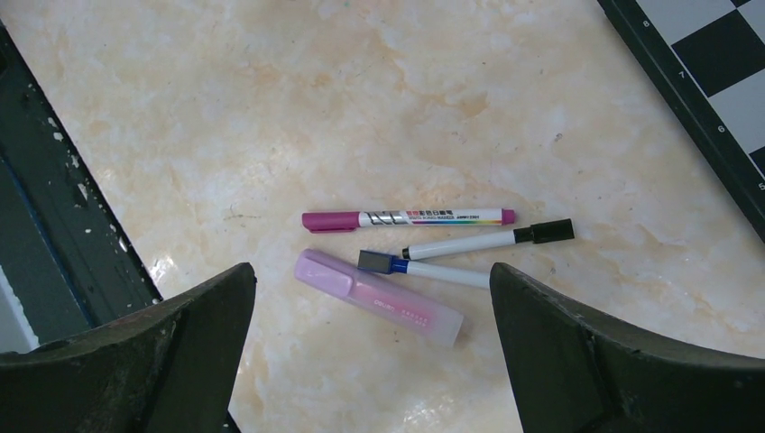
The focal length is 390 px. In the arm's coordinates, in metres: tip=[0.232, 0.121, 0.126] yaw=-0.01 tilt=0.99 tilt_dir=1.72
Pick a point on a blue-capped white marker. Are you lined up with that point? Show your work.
Blue-capped white marker: at (375, 262)
Where the gripper would land if lowered straight down: (414, 267)
Gap right in the picture ≈ -0.025 m
Gap up in the picture ≈ 0.004 m
Picture right, in the arm's axes = (cos(yaw), sin(yaw)) = (cos(-0.01), sin(-0.01)) = (1.000, -0.010)
Picture up, in the arm's axes = (-sin(yaw), cos(yaw)) = (0.010, 1.000)
Move = gap right × picture right + gap up × picture up = -0.025 × (1.000, -0.010) + 0.004 × (0.010, 1.000) = (-0.025, 0.004) m
Target = tip + move = (0.232, 0.121) + (-0.025, 0.004) = (0.207, 0.125) m
Distance to move = √((-0.025)² + 0.004²) = 0.025 m
Lined up (within 0.02 m)? 0.025 ≥ 0.02, so no
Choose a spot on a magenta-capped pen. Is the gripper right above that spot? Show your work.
Magenta-capped pen: at (319, 221)
Where the gripper would land if lowered straight down: (414, 267)
Gap right in the picture ≈ -0.065 m
Gap up in the picture ≈ 0.031 m
Picture right, in the arm's axes = (cos(yaw), sin(yaw)) = (cos(-0.01), sin(-0.01)) = (1.000, -0.010)
Picture up, in the arm's axes = (-sin(yaw), cos(yaw)) = (0.010, 1.000)
Move = gap right × picture right + gap up × picture up = -0.065 × (1.000, -0.010) + 0.031 × (0.010, 1.000) = (-0.065, 0.032) m
Target = tip + move = (0.232, 0.121) + (-0.065, 0.032) = (0.167, 0.153) m
Distance to move = √((-0.065)² + 0.032²) = 0.072 m
Lined up (within 0.02 m)? 0.072 ≥ 0.02, so no
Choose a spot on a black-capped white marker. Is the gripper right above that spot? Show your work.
Black-capped white marker: at (556, 230)
Where the gripper would land if lowered straight down: (414, 267)
Gap right in the picture ≈ 0.087 m
Gap up in the picture ≈ 0.023 m
Picture right, in the arm's axes = (cos(yaw), sin(yaw)) = (cos(-0.01), sin(-0.01)) = (1.000, -0.010)
Picture up, in the arm's axes = (-sin(yaw), cos(yaw)) = (0.010, 1.000)
Move = gap right × picture right + gap up × picture up = 0.087 × (1.000, -0.010) + 0.023 × (0.010, 1.000) = (0.087, 0.022) m
Target = tip + move = (0.232, 0.121) + (0.087, 0.022) = (0.319, 0.143) m
Distance to move = √(0.087² + 0.022²) = 0.090 m
Lined up (within 0.02 m)? 0.090 ≥ 0.02, so no
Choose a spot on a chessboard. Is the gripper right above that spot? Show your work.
Chessboard: at (694, 40)
Where the gripper would land if lowered straight down: (414, 267)
Gap right in the picture ≈ 0.159 m
Gap up in the picture ≈ 0.125 m
Picture right, in the arm's axes = (cos(yaw), sin(yaw)) = (cos(-0.01), sin(-0.01)) = (1.000, -0.010)
Picture up, in the arm's axes = (-sin(yaw), cos(yaw)) = (0.010, 1.000)
Move = gap right × picture right + gap up × picture up = 0.159 × (1.000, -0.010) + 0.125 × (0.010, 1.000) = (0.160, 0.123) m
Target = tip + move = (0.232, 0.121) + (0.160, 0.123) = (0.392, 0.244) m
Distance to move = √(0.160² + 0.123²) = 0.202 m
Lined up (within 0.02 m)? 0.202 ≥ 0.02, so no
